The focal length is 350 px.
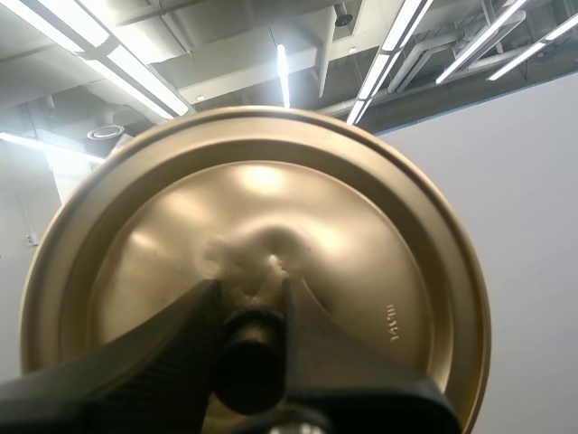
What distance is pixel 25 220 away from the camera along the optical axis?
2.42m

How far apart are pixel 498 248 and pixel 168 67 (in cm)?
244.6

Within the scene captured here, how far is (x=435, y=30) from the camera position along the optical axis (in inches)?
108.75

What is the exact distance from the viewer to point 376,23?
7.991 ft

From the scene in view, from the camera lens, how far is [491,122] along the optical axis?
0.47m

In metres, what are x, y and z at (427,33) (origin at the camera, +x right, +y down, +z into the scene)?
(1.069, -1.471, 2.814)

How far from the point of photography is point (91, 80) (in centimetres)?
220.6

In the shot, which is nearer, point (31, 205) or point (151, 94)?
point (151, 94)

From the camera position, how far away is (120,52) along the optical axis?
1.28 m

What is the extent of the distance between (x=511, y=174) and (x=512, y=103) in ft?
0.35

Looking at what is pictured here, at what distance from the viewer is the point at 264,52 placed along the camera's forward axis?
2.41m

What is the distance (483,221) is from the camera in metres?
0.43

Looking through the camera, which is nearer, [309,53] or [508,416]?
[508,416]

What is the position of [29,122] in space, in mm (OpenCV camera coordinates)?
(-1844, -648, 2410)

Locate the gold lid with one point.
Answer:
(379, 271)

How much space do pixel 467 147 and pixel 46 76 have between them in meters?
2.45

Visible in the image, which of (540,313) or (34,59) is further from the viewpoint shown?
(34,59)

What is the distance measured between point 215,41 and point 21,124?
4.794 feet
